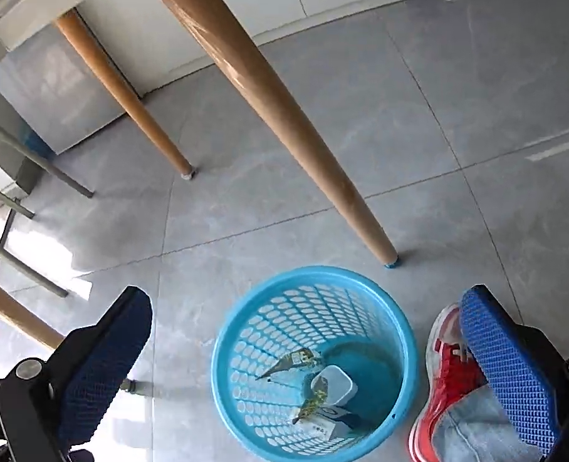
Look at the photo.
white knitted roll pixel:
White knitted roll not found
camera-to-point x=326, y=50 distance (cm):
125
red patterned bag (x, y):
Can't see any red patterned bag
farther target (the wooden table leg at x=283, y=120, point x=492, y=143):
point x=492, y=143
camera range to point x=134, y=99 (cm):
85
